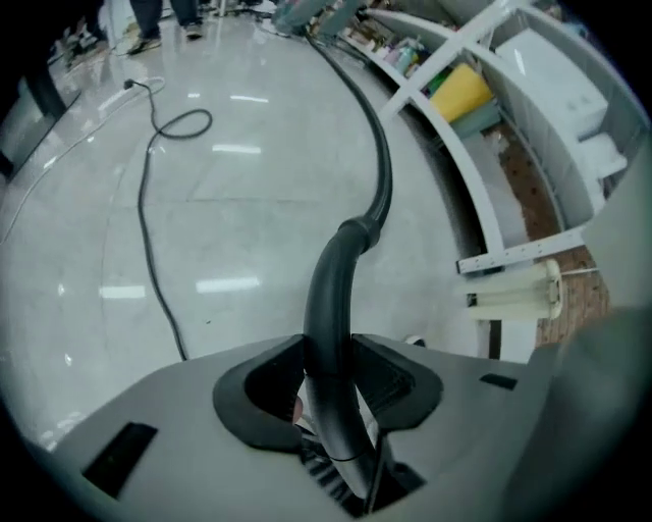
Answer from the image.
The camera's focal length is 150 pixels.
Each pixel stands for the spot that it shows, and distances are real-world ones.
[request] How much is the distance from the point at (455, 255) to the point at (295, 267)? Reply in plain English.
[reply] It's about 27.2 in.
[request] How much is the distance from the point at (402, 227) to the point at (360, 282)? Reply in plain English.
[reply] It's about 8.9 in.
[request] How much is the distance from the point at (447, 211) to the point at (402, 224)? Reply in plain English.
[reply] It's about 17.0 in.
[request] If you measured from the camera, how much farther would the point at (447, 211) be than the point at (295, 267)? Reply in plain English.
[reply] by 13.8 in
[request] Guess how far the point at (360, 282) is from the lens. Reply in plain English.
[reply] Somewhere near 12.1 in.
